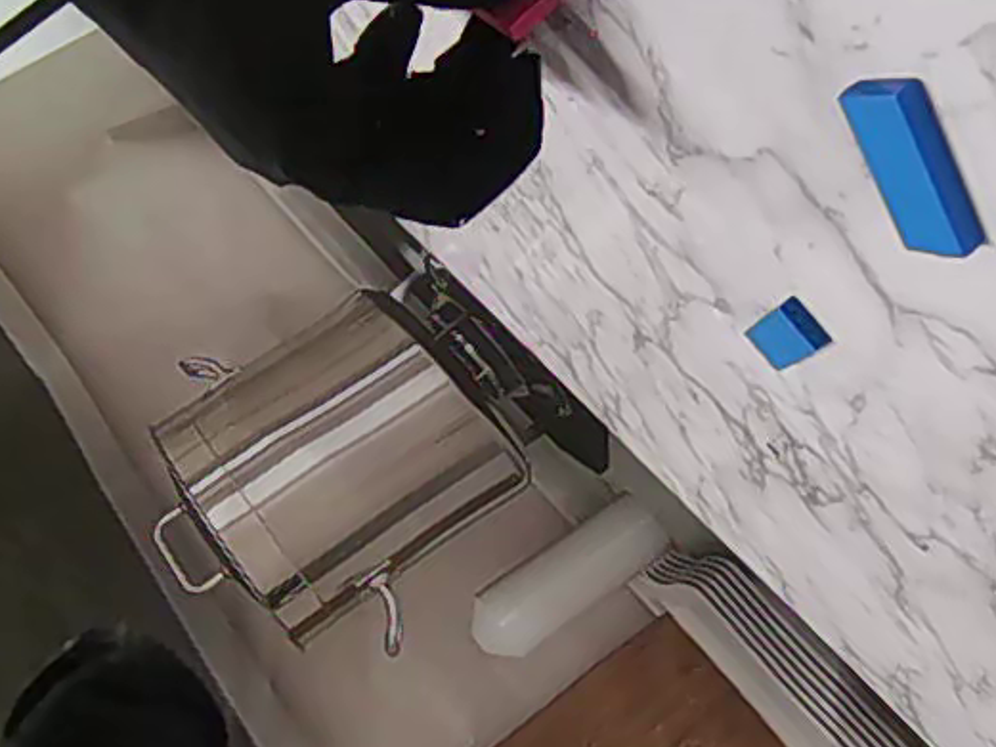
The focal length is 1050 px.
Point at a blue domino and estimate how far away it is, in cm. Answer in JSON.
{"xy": [889, 109], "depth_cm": 22.4}
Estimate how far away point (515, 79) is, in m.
0.331
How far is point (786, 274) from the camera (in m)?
0.341
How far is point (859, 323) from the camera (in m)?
0.323
